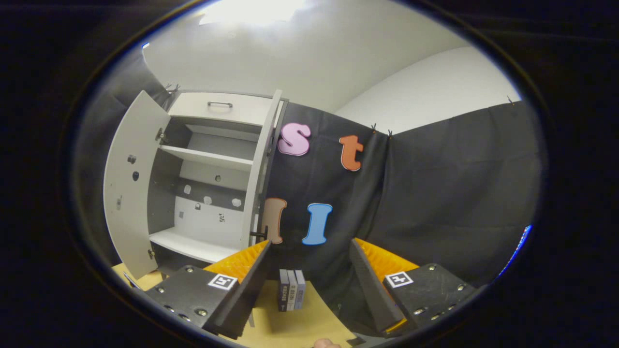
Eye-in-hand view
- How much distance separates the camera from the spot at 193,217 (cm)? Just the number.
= 64.6
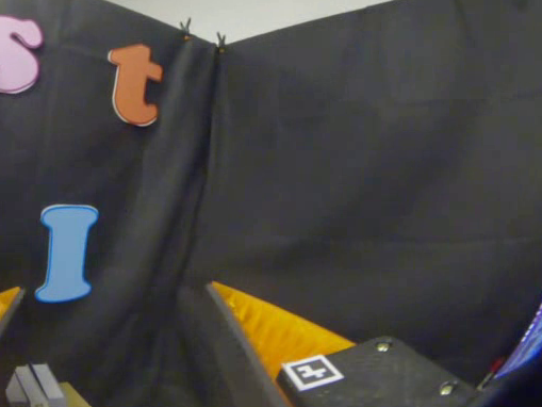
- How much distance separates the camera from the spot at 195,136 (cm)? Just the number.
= 94.0
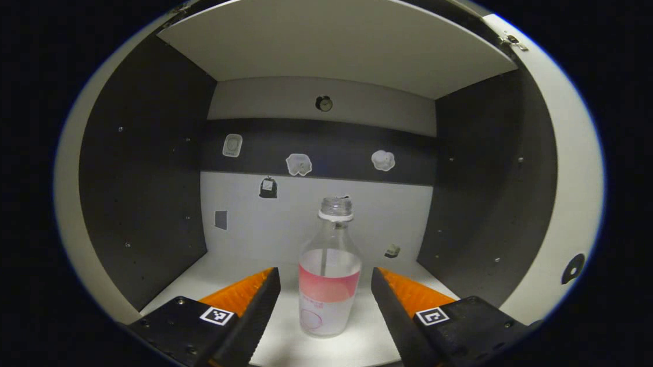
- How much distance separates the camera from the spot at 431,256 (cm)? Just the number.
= 31.0
